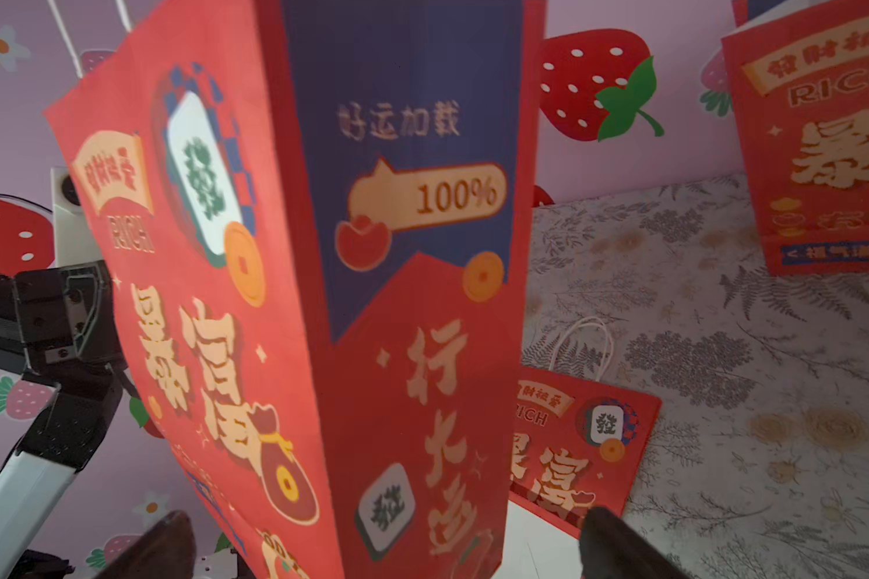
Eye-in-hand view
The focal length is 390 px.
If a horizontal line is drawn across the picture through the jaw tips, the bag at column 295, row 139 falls above it.
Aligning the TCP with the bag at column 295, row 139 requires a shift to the left.
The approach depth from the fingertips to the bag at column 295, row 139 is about 2 cm.
